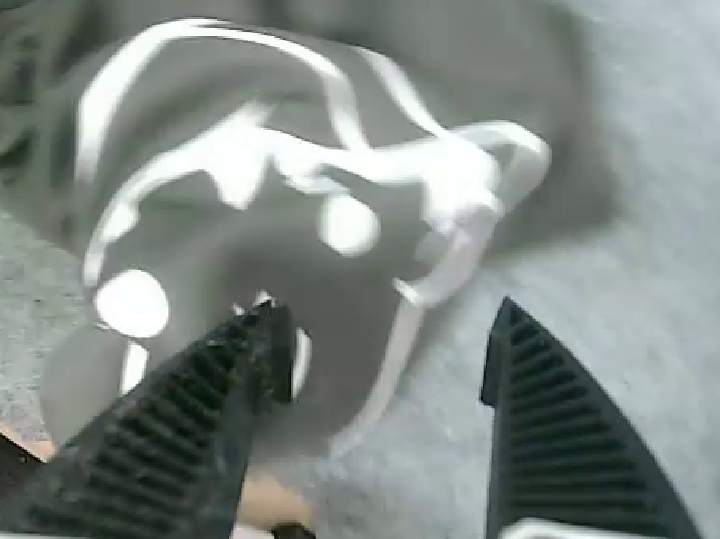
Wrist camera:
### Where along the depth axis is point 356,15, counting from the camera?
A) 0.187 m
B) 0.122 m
A

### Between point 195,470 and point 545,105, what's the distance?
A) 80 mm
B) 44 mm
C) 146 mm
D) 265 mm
C

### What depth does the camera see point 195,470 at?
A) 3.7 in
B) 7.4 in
A

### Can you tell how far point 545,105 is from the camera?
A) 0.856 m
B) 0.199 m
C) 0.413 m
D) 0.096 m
B

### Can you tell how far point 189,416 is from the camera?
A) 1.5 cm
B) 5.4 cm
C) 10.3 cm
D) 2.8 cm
C

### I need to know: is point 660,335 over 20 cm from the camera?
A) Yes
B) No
A

